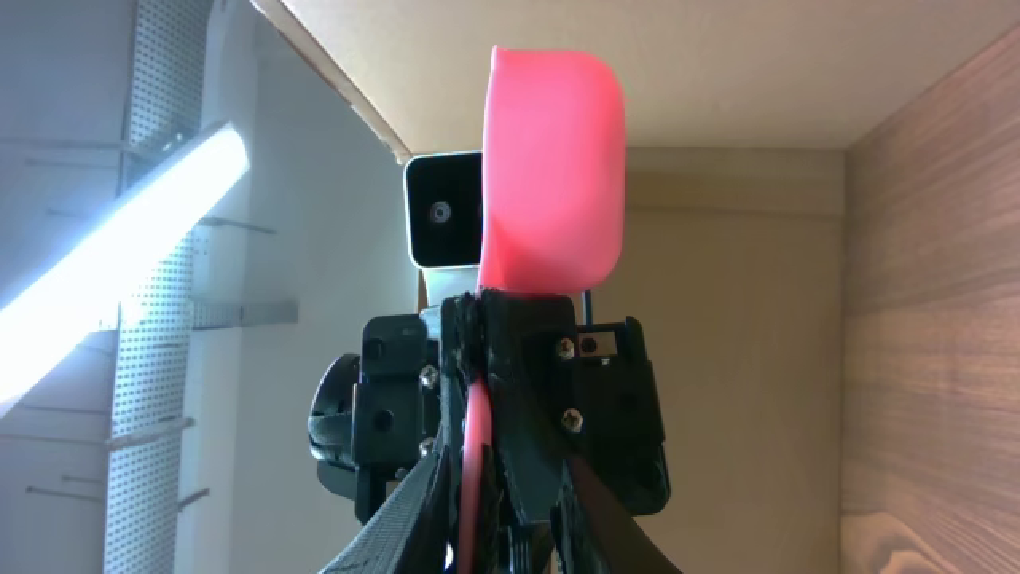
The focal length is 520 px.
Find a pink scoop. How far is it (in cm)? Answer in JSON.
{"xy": [549, 160], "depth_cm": 11.8}
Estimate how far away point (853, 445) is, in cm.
79.5
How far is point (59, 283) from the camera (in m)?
1.22
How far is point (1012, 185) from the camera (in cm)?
51.3
